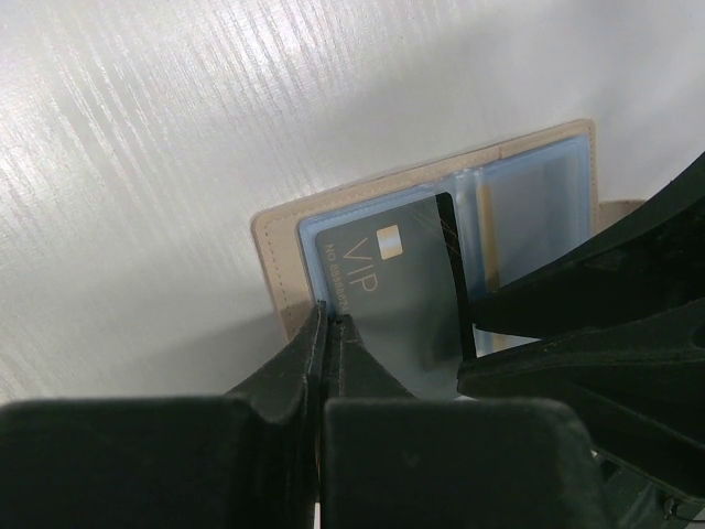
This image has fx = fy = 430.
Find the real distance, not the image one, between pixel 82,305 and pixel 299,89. 90 millimetres
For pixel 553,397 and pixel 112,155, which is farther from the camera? pixel 553,397
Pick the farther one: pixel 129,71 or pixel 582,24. pixel 582,24
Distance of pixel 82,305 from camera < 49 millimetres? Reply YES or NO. NO
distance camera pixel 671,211 130 millimetres
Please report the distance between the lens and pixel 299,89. 133 millimetres
